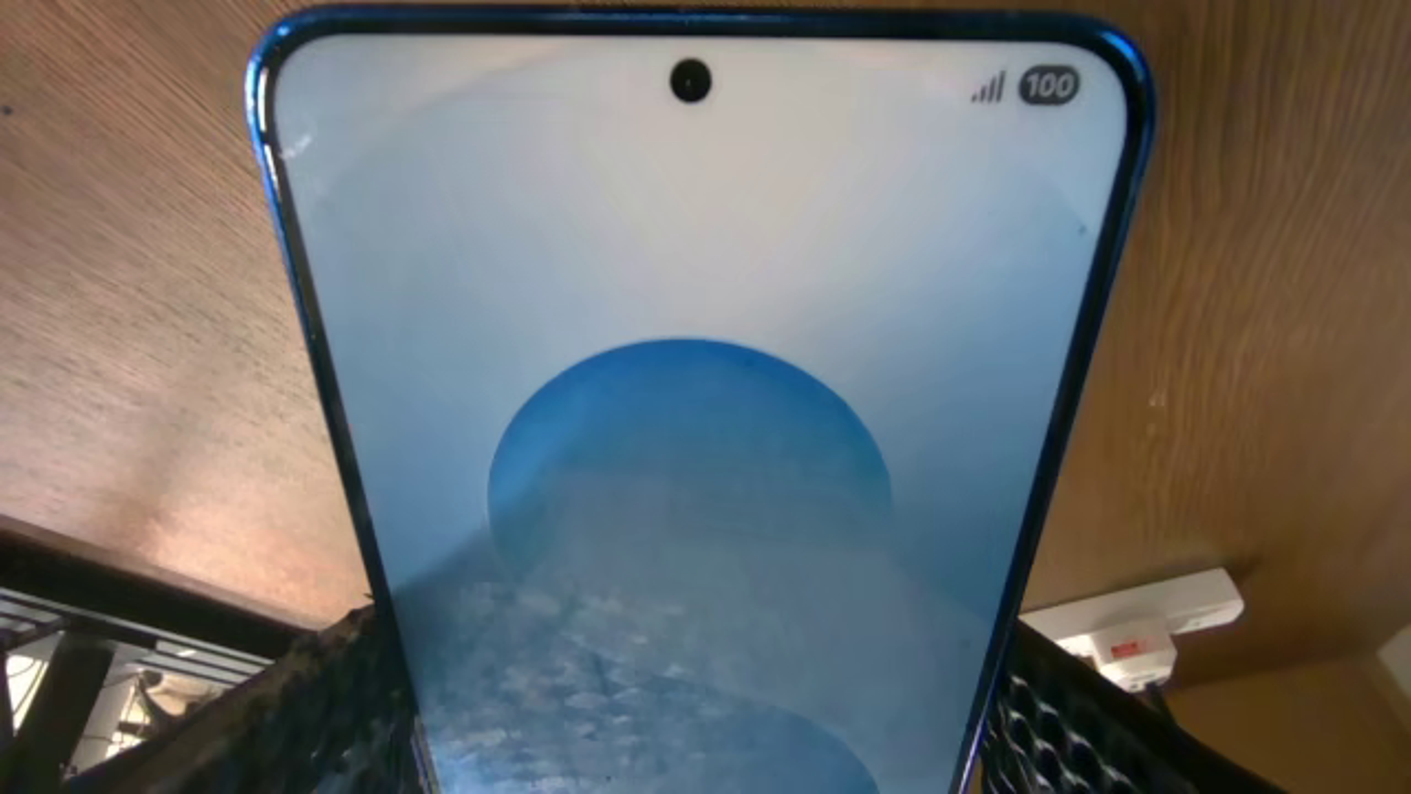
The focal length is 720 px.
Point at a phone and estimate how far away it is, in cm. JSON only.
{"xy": [702, 245], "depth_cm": 6.6}
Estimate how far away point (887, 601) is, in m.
0.08
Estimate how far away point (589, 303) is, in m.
0.07
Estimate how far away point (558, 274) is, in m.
0.07
